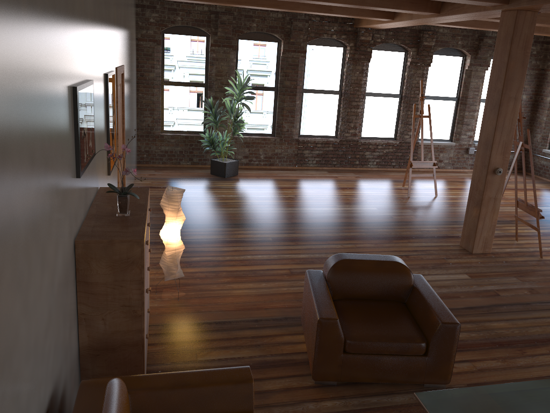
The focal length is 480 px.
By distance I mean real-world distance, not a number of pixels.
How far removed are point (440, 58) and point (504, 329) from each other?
7.83 meters

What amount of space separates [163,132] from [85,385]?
7.99 m

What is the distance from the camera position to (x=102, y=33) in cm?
411

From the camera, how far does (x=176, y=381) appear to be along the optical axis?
265 centimetres

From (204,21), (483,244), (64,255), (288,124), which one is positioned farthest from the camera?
(288,124)

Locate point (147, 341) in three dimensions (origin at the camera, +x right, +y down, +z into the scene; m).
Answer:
(-1.04, 1.29, 3.90)

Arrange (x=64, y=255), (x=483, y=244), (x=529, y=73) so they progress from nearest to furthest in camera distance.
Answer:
(x=64, y=255) → (x=483, y=244) → (x=529, y=73)

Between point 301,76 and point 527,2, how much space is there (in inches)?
213

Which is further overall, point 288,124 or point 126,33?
point 288,124

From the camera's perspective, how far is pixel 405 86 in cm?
1078

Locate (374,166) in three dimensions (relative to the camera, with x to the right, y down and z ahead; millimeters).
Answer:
(2300, -406, 11045)

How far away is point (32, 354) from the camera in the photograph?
76.3 inches

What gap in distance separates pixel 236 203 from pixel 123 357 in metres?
4.79

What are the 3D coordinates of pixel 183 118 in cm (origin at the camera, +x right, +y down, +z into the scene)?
(-191, -138, 997)

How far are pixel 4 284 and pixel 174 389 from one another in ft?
4.37

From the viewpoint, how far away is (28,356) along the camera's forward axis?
1.88 metres

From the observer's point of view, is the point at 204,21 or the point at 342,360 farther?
the point at 204,21

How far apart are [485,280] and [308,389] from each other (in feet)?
9.95

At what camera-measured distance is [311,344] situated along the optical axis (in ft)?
11.8

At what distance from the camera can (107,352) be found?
3.07 metres

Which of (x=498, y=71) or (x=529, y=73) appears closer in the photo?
(x=498, y=71)

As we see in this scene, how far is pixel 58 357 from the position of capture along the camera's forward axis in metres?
2.43

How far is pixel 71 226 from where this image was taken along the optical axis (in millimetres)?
2761
